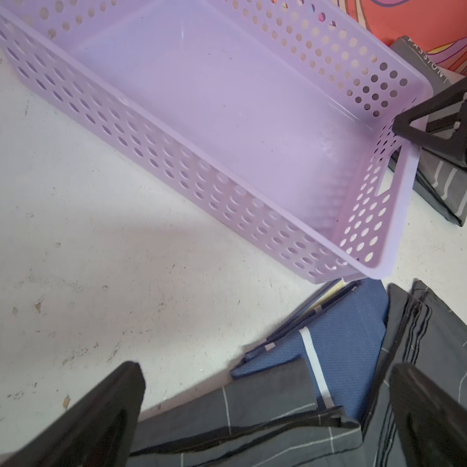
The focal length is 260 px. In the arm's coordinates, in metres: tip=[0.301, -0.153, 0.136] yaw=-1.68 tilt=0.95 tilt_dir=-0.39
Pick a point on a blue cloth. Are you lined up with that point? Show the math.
Blue cloth: pixel (348, 328)
Spot straight below the gripper: (206, 367)
Error right in the image: about 0.131 m
Error up in the image: about 0.031 m
Image right, in the arm's axes = (cos(yaw), sin(yaw)) = (cos(-1.68), sin(-1.68)) = (-0.109, -0.994)
Image up, in the arm's axes = (-sin(yaw), cos(yaw)) = (0.994, -0.109)
Move = error right * image right + error up * image up = 0.131 * (-0.109, -0.994) + 0.031 * (0.994, -0.109) = (0.017, -0.134) m
Target = tip + move = (0.301, -0.153) + (0.017, -0.134) = (0.318, -0.287) m
Length of the move = sqrt(0.017^2 + (-0.134)^2) = 0.135 m
Lined up (within 0.02 m)? 0.135 >= 0.02, so no
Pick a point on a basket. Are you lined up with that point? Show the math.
Basket: pixel (250, 98)
Spot straight below the gripper: (206, 367)
Error right in the image: about 0.026 m
Error up in the image: about 0.271 m
Image right, in the arm's axes = (cos(yaw), sin(yaw)) = (cos(-1.68), sin(-1.68)) = (-0.109, -0.994)
Image up, in the arm's axes = (-sin(yaw), cos(yaw)) = (0.994, -0.109)
Move = error right * image right + error up * image up = 0.026 * (-0.109, -0.994) + 0.271 * (0.994, -0.109) = (0.267, -0.055) m
Target = tip + move = (0.301, -0.153) + (0.267, -0.055) = (0.568, -0.208) m
Length of the move = sqrt(0.267^2 + (-0.055)^2) = 0.273 m
Lined up (within 0.02 m)? 0.273 >= 0.02, so no
